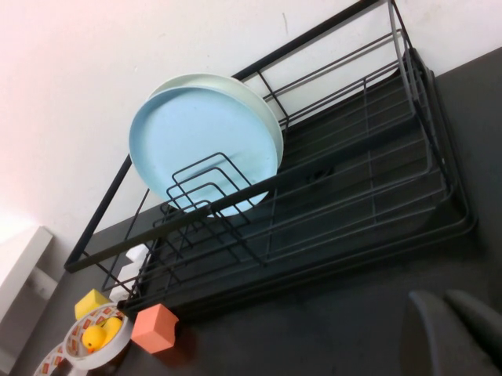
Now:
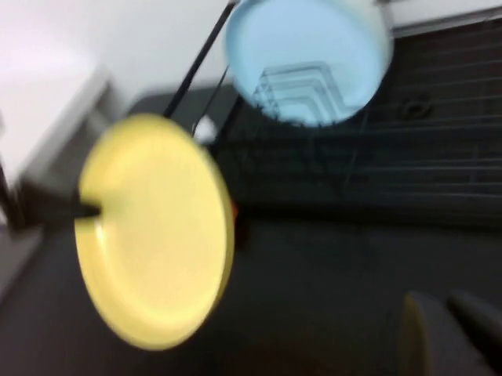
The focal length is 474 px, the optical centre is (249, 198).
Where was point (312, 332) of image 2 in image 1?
out of view
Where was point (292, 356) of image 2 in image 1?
out of view
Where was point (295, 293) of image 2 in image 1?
out of view
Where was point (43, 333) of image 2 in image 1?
out of view
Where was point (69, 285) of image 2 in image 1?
out of view
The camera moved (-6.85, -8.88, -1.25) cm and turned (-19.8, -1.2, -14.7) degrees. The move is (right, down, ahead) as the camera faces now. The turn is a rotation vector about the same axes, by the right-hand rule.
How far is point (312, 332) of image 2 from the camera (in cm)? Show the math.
In image 1: out of view, so can't triangulate
Estimated depth ≈ 47.1 cm
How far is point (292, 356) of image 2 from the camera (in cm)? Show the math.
In image 1: out of view, so can't triangulate
Estimated depth ≈ 46.6 cm
